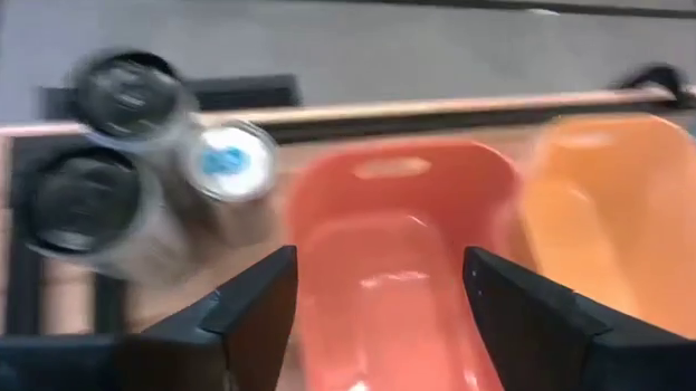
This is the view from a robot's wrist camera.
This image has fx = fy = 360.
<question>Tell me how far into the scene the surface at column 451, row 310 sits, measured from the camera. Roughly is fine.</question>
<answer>Around 35 cm.</answer>
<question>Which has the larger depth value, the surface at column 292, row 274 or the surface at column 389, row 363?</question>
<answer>The surface at column 389, row 363.</answer>
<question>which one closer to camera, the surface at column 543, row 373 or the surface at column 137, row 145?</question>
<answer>The surface at column 543, row 373.</answer>
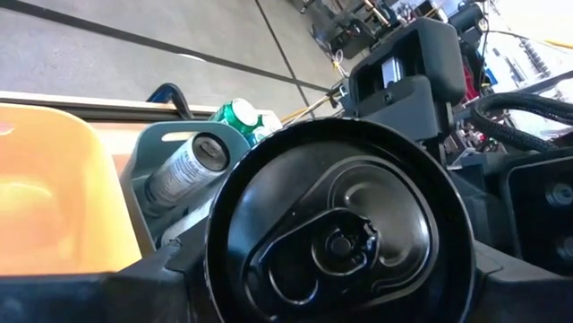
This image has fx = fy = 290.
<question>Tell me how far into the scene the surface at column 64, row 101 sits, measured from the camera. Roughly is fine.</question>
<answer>Around 39 cm.</answer>
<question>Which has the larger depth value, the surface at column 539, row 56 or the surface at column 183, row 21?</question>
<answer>The surface at column 539, row 56.</answer>
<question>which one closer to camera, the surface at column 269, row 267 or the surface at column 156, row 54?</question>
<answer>The surface at column 269, row 267.</answer>
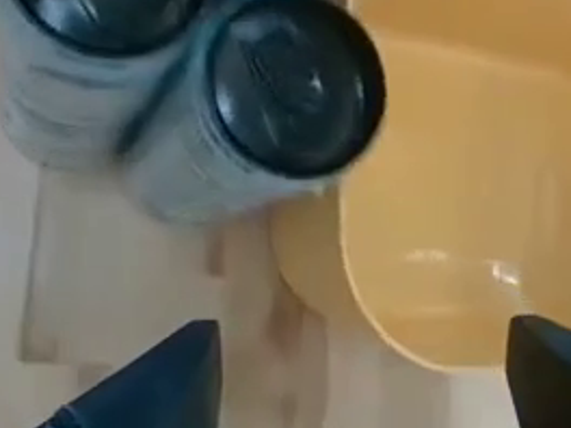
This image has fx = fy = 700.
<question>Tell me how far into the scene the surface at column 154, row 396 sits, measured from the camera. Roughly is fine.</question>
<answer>Around 8 cm.</answer>
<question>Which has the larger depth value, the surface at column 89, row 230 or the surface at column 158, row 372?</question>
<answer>The surface at column 89, row 230.</answer>
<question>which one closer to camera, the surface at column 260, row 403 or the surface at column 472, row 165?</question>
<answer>The surface at column 260, row 403.</answer>
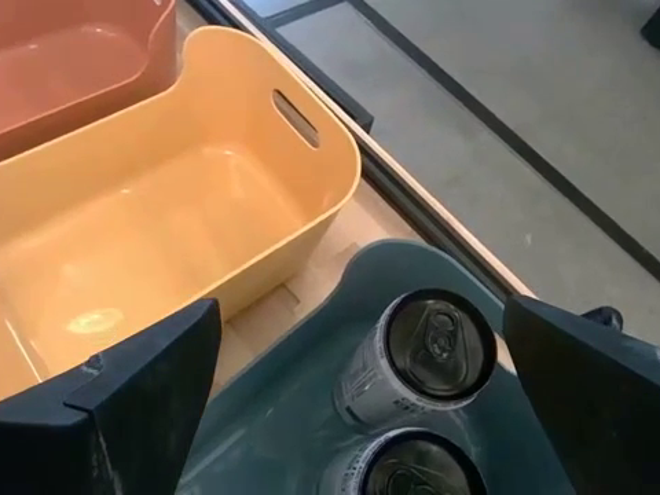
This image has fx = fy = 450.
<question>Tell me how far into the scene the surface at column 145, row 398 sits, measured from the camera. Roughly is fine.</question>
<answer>Around 7 cm.</answer>
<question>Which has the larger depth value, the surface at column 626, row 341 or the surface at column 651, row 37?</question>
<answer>The surface at column 651, row 37.</answer>
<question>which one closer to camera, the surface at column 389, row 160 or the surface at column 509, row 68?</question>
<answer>The surface at column 389, row 160.</answer>
